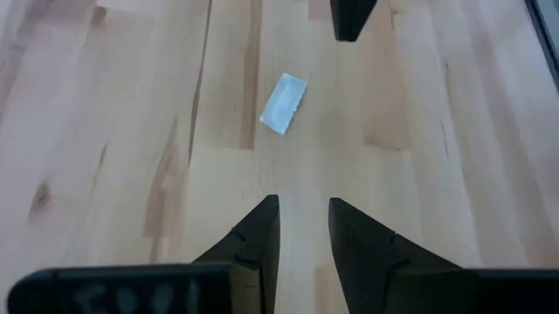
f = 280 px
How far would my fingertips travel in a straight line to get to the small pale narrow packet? 137 mm
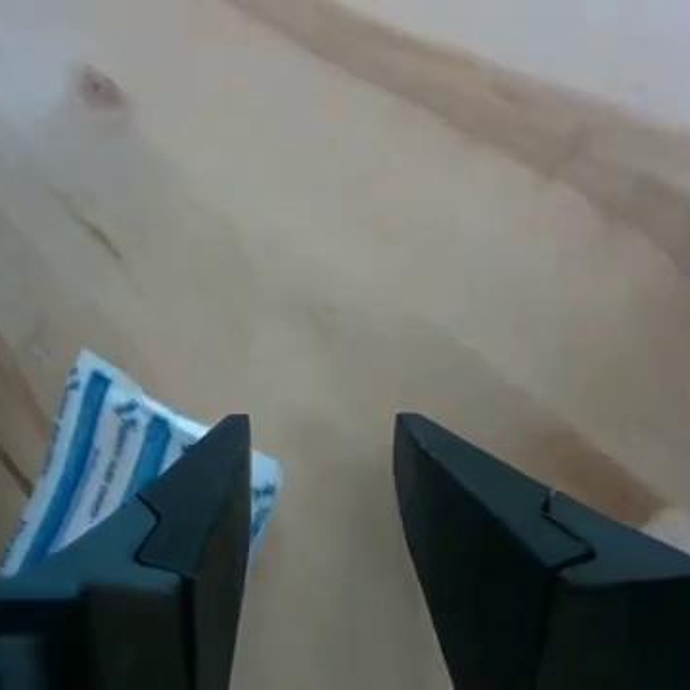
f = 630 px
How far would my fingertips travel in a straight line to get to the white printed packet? 53 mm
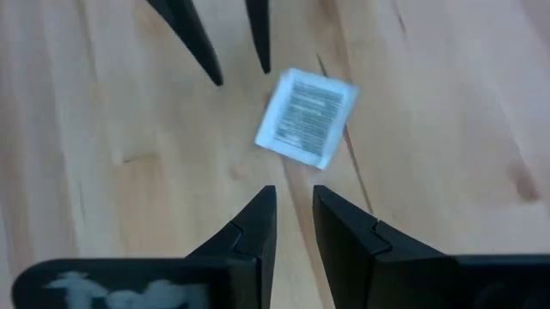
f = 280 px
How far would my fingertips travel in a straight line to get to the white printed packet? 93 mm
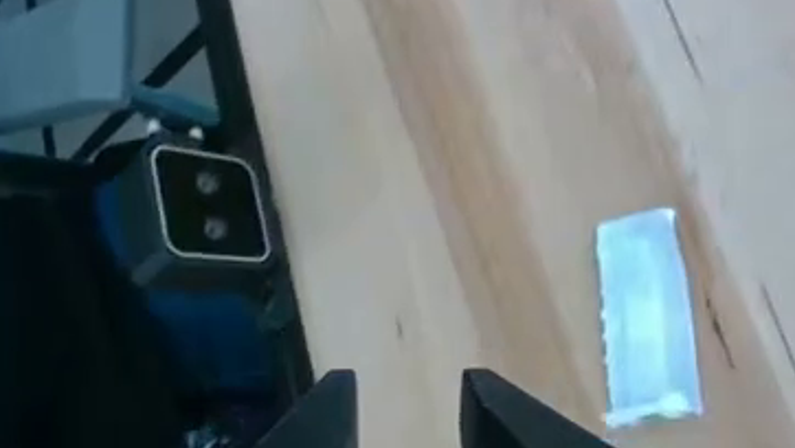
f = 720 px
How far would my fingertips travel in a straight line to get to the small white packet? 96 mm
